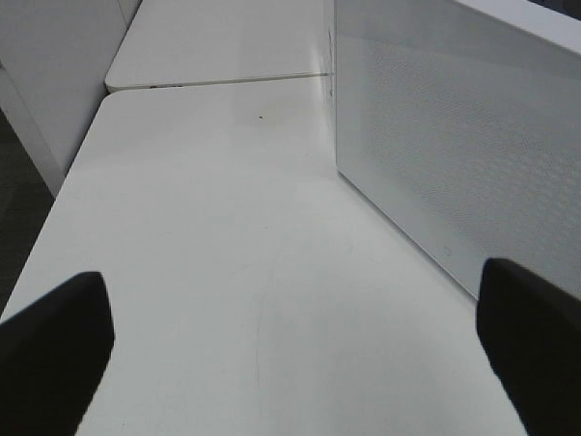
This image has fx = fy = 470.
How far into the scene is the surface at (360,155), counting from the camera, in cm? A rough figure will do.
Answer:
Looks like 50 cm.
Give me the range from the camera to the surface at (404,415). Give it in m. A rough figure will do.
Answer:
Maybe 0.37 m.
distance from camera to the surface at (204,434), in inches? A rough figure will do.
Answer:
Depth: 15 in.
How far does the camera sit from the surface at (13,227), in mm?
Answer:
1504 mm, roughly.
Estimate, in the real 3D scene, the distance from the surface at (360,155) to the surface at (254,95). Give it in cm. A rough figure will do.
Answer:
Roughly 27 cm.
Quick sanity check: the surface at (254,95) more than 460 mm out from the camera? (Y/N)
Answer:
Y
